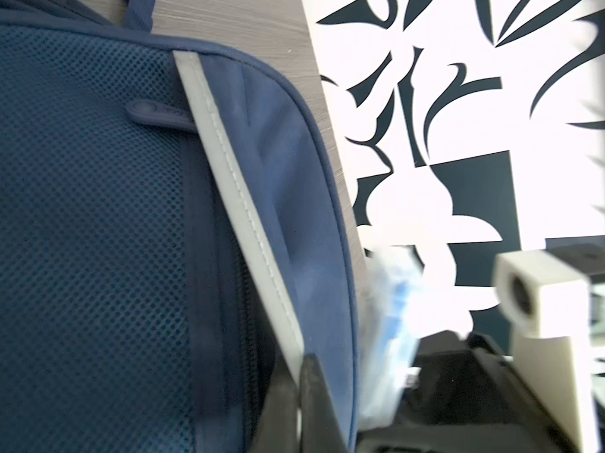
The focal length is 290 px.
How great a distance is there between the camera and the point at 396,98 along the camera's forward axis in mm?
578

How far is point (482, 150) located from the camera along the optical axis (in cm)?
54.3

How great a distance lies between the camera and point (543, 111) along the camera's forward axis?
1.580 feet

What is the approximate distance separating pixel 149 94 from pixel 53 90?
3.1cm

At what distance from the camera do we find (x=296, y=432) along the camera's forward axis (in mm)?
68

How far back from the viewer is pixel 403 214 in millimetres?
660

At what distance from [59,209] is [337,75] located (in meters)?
0.625

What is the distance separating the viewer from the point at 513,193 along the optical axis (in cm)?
54.6

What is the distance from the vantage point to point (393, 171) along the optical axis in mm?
635

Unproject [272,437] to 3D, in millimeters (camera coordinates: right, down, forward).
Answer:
(-7, 42, 64)

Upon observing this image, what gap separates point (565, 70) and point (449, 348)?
51.5cm

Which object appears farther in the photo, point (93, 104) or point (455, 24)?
point (455, 24)

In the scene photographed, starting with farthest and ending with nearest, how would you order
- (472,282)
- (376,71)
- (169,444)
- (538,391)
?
(472,282) > (376,71) > (538,391) > (169,444)

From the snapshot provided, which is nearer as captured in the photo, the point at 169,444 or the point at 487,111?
the point at 169,444

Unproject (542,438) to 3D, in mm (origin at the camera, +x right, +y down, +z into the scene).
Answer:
(107, 88, 138)

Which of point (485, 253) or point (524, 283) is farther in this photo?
point (485, 253)

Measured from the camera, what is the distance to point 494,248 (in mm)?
597

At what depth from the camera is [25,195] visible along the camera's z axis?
0.277 ft

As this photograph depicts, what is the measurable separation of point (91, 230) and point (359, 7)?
634 millimetres

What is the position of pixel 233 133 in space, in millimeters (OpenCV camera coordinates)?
(-25, -32, 102)

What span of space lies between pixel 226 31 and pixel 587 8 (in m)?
0.516

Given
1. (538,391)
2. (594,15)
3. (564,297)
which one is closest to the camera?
(564,297)

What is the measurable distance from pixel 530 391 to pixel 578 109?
0.505 m
